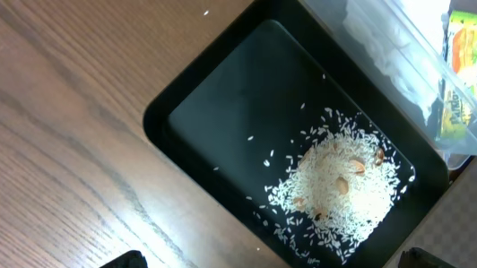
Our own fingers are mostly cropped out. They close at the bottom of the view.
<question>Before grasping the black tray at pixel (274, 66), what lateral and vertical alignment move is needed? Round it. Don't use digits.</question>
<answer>Right zero centimetres, then up three centimetres.</answer>
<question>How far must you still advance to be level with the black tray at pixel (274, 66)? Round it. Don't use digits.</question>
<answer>Twenty-five centimetres.</answer>
